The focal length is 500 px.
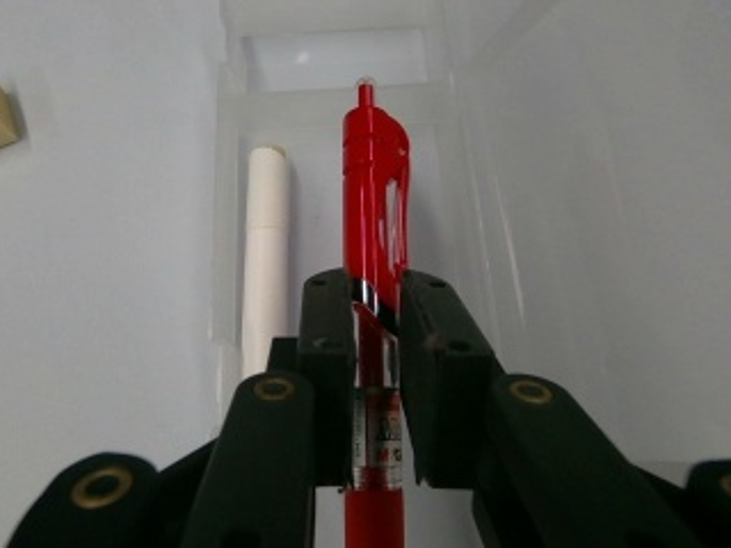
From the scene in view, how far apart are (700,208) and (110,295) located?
7.23 inches

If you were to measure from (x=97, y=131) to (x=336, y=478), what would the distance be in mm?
147

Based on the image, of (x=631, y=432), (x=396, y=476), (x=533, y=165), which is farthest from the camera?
(x=533, y=165)

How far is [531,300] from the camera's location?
0.15 m

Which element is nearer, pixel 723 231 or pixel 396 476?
pixel 396 476

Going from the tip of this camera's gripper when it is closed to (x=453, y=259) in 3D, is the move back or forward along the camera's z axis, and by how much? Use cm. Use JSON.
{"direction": "forward", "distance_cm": 4.1}

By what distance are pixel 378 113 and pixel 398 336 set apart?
0.144 ft

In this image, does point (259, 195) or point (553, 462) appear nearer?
point (553, 462)

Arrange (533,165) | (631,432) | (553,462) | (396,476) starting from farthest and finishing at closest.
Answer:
(533,165) > (631,432) > (396,476) > (553,462)

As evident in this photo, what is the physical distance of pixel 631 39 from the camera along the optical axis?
0.592 ft

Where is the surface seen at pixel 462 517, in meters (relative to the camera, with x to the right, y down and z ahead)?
(0.024, 0.062, 0.128)

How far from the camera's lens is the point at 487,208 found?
0.521 ft

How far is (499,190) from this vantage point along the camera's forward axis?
0.527ft

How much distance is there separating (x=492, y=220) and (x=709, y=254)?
6.5cm

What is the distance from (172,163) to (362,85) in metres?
0.08

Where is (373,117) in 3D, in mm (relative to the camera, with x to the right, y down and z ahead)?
(1, -31, 98)

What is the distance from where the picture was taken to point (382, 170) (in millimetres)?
96

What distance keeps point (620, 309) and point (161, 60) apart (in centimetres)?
17.2

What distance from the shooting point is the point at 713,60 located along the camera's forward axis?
0.18 meters

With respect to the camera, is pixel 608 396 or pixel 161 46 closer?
pixel 608 396

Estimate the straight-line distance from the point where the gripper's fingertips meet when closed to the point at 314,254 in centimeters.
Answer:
4.5

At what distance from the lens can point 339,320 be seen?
0.264 ft

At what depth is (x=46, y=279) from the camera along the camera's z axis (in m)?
0.15

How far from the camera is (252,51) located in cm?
17.4

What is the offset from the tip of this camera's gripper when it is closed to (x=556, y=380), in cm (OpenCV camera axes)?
(5.4, 2.1, 3.1)

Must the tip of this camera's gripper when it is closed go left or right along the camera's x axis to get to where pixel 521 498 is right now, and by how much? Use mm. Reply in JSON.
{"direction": "right", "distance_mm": 19}

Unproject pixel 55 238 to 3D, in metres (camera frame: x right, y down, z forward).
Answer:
(-0.099, -0.011, 0.150)
